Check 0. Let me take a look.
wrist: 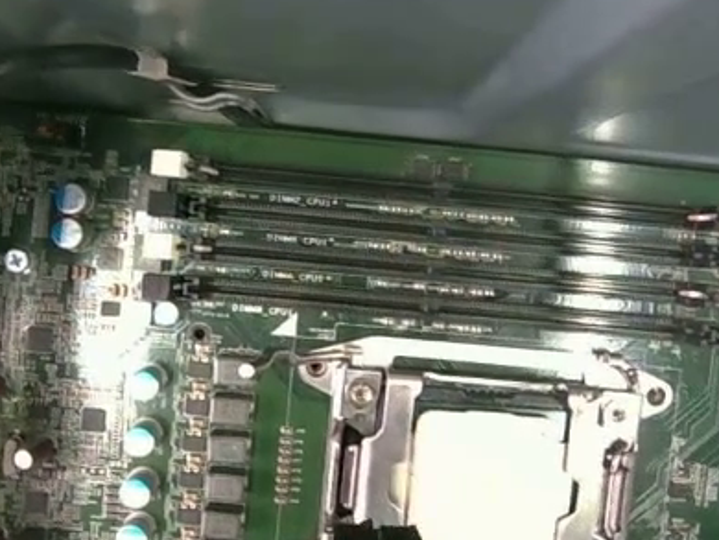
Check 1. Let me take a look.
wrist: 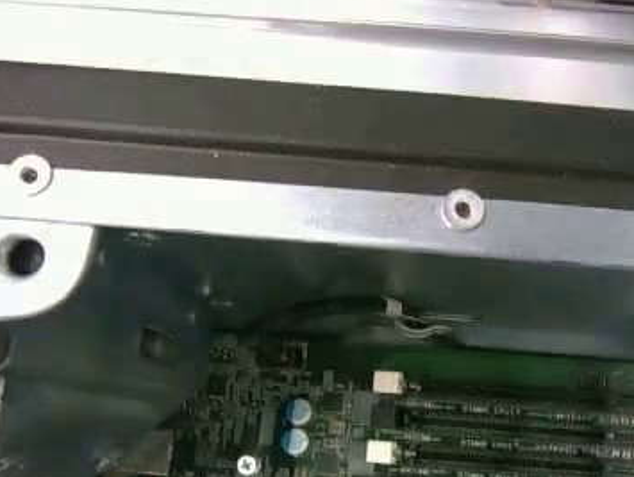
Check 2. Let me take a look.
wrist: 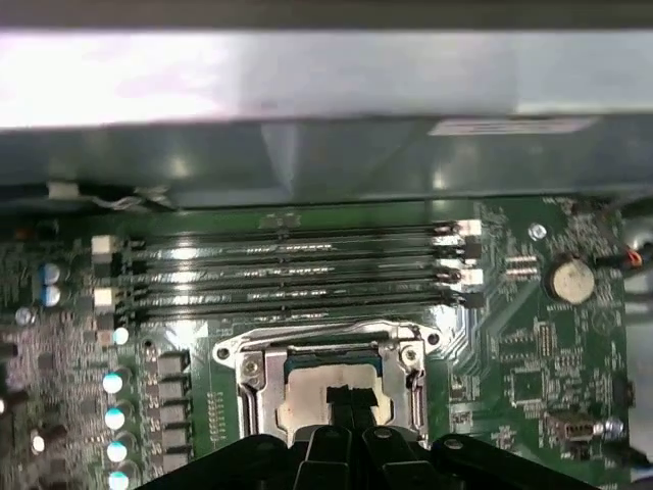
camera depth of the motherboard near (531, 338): 8 inches
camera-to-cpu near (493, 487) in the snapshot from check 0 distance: 8 inches
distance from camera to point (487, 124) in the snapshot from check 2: 3 inches
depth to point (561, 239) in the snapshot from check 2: 8 inches
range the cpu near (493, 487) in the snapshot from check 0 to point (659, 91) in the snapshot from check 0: 4 inches
